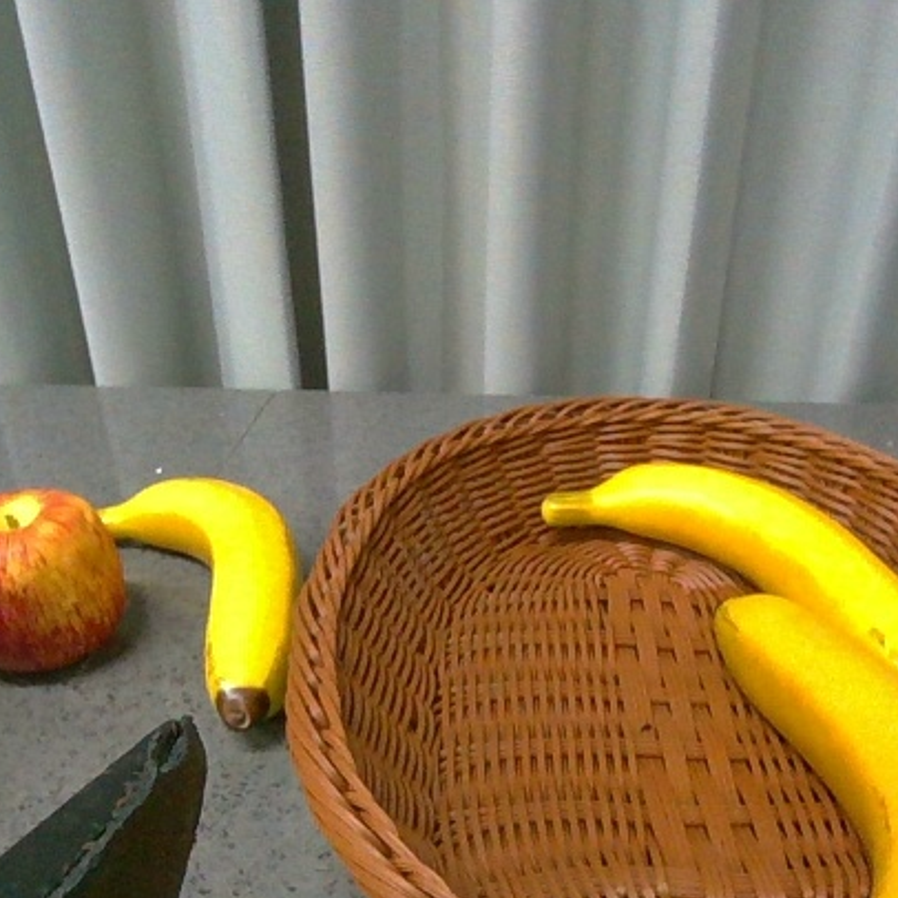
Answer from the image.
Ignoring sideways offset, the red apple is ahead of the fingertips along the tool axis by twenty centimetres.
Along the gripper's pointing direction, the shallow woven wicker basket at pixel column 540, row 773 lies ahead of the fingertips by fourteen centimetres.
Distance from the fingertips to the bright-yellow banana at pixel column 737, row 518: thirty-one centimetres.
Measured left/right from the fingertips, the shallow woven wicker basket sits two centimetres to the right.
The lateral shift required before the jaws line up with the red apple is seventeen centimetres to the left.
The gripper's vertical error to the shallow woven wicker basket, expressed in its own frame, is fifteen centimetres down.
